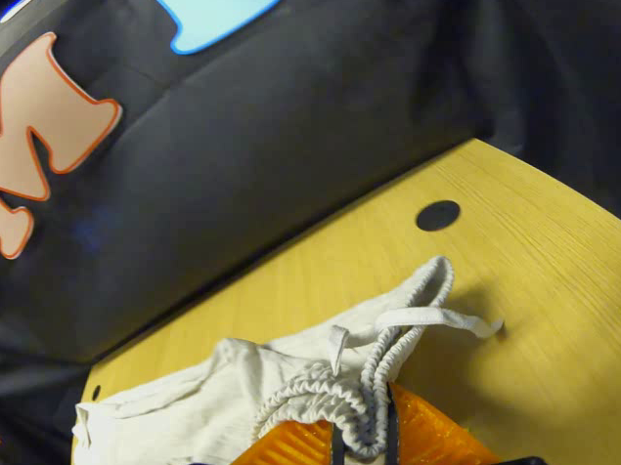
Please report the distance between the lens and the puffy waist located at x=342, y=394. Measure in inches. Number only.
4.4

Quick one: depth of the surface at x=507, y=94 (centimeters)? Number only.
34.9

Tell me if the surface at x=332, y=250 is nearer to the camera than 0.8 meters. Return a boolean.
True

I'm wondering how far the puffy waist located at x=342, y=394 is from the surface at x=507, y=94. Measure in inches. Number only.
18.7

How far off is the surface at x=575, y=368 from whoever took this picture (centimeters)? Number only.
13.7

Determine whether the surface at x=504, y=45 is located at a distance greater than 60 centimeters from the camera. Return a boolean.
False

